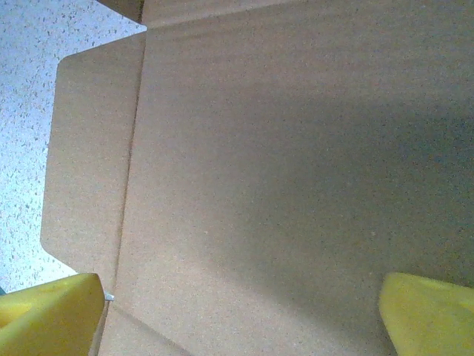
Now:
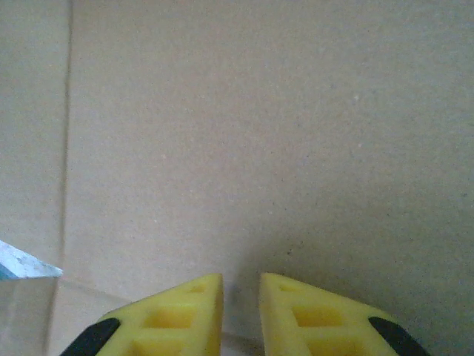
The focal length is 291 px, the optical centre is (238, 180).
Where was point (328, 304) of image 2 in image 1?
on the gripper
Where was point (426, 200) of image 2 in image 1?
out of view
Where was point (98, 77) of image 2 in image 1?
[215, 270]
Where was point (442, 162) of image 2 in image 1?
out of view
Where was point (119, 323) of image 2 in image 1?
on the gripper
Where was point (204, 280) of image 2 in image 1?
moved
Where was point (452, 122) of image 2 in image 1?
out of view
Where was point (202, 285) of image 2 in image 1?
moved
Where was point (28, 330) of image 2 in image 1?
out of view
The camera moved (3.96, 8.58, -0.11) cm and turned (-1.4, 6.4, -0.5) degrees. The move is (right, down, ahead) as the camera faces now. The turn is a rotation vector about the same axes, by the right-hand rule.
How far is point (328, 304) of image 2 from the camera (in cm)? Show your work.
Same point in image 1: it moves with the camera, so can't triangulate
Estimated depth: about 7.0 cm
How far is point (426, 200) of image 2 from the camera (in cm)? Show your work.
Same point in image 1: out of view, so can't triangulate
Estimated depth: about 7.6 cm
